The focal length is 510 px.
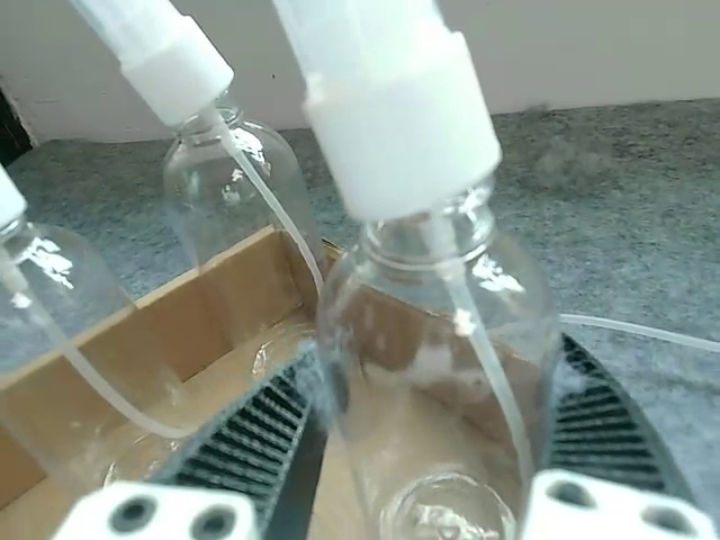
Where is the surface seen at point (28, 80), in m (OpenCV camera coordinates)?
(-0.272, -0.156, 0.417)

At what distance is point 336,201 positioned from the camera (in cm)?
29.5

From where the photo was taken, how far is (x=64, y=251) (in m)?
0.118

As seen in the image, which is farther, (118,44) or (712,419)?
(712,419)

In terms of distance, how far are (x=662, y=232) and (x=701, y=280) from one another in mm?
33

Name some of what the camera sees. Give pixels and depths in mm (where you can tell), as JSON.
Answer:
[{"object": "cardboard box", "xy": [225, 298], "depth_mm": 183}, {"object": "clear bottle", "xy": [439, 339]}]

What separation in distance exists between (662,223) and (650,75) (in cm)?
13.1

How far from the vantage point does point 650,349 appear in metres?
0.176

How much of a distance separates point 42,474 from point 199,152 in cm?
12.8

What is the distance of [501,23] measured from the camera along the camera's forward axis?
1.008 feet

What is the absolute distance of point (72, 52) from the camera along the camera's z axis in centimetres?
39.1

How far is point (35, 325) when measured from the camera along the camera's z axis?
0.114m

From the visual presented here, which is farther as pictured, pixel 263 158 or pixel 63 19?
pixel 63 19

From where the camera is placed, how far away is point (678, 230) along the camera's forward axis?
0.220m

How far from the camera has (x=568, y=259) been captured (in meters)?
0.219

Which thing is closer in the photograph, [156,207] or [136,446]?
[136,446]

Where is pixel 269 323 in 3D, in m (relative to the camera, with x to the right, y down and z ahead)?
(-0.036, 0.021, 0.202)

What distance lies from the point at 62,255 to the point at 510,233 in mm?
188
